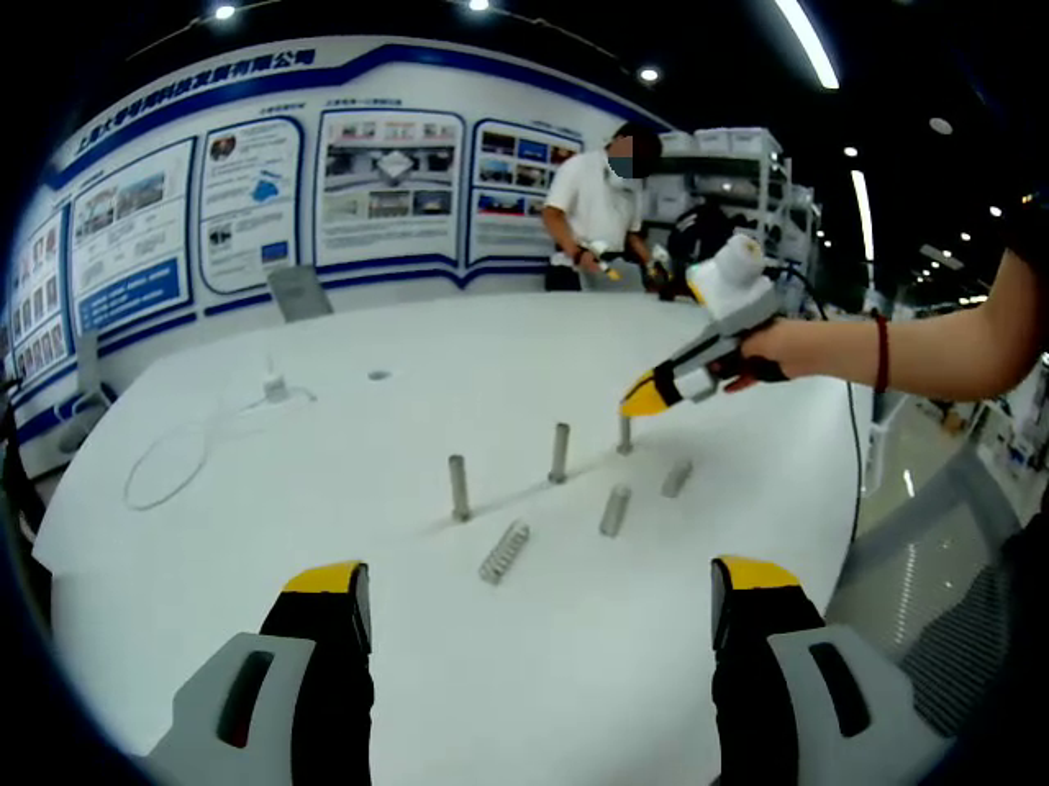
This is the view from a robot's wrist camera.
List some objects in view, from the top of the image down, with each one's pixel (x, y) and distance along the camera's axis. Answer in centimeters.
white storage box: [715, 141], 171.2 cm
white storage box: [676, 143], 194.4 cm
white storage box: [669, 197], 231.5 cm
white storage box: [794, 244], 240.5 cm
gray chair: [297, 290], 120.8 cm
metal cylinder post: [625, 447], 36.2 cm
metal cylinder post: [558, 475], 31.3 cm
metal cylinder post: [461, 511], 26.0 cm
metal cylinder post: [612, 521], 26.2 cm
metal spring: [505, 552], 23.2 cm

